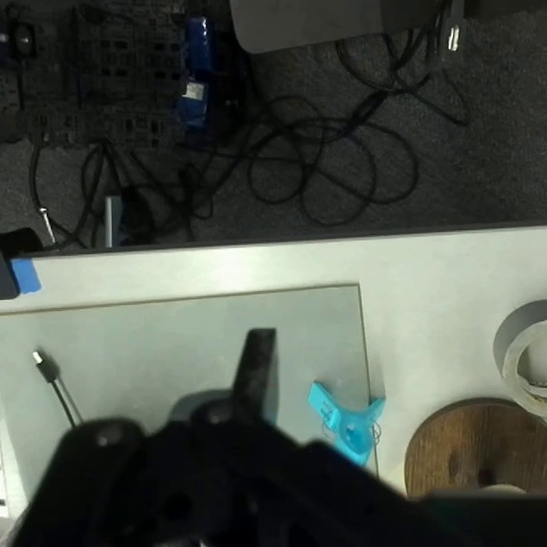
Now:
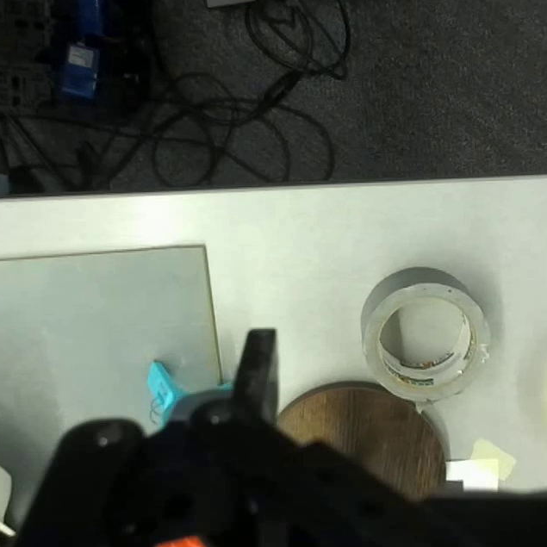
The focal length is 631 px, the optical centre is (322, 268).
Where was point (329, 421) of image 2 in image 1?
[465, 432]
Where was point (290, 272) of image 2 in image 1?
[432, 306]
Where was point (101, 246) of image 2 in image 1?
[270, 286]
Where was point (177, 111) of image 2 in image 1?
[271, 131]
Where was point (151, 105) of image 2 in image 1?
[246, 127]
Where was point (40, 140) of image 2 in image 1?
[146, 162]
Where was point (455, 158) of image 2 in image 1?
[534, 167]
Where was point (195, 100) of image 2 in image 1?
[288, 120]
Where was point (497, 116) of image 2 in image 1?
out of view
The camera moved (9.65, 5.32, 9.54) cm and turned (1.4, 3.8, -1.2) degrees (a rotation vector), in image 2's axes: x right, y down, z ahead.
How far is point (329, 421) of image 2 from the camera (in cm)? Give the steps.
Same point in image 1: (465, 432)
Lens distortion: small
With the camera's turn undone = (465, 432) rotated by (-1.4, -3.8, 1.2) degrees = (419, 449)
Shift in x = 419 - 329 = 90 px
Pixels from centre = 419 - 322 = 97 px
Depth = (focal length × move right - pixels from centre × move ahead) / shift = (631 × 9.65 - 97 × 9.54) / 90 = (6089.15 - 925.38) / 90 = 5163.77 / 90 = 57.4 cm
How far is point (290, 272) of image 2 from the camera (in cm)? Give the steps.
Same point in image 1: (432, 306)
Lens distortion: small
With the camera's turn undone = (432, 306) rotated by (-1.4, -3.8, 1.2) degrees = (388, 323)
Shift in x = 388 - 290 = 98 px
Pixels from centre = 388 - 322 = 66 px
Depth = (focal length × move right - pixels from centre × move ahead) / shift = (631 × 9.65 - 66 × 9.54) / 98 = (6089.15 - 629.64) / 98 = 5459.51 / 98 = 55.7 cm
